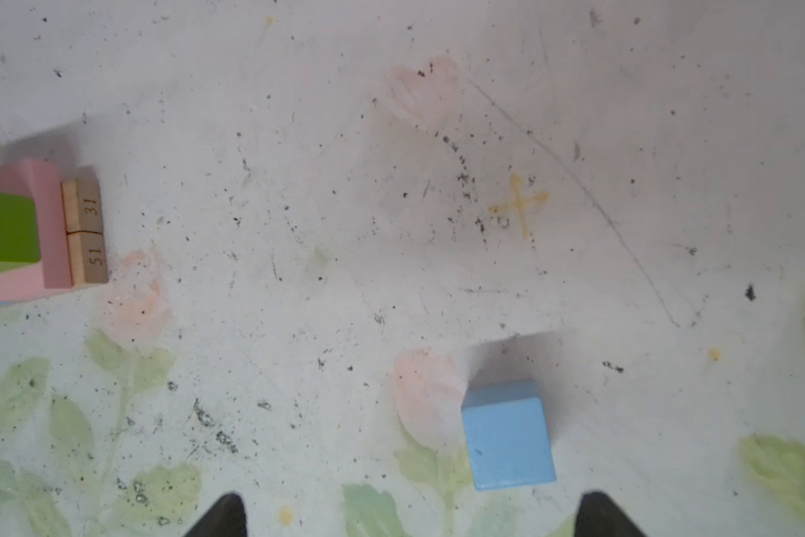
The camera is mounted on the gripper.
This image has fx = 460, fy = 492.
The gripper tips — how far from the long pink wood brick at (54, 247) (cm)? 22.1
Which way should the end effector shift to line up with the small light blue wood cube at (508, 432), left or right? right
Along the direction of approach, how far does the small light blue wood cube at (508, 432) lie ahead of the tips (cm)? 6.4
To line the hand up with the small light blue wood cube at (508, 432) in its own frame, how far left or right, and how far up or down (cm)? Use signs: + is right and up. 3.8, -4.5
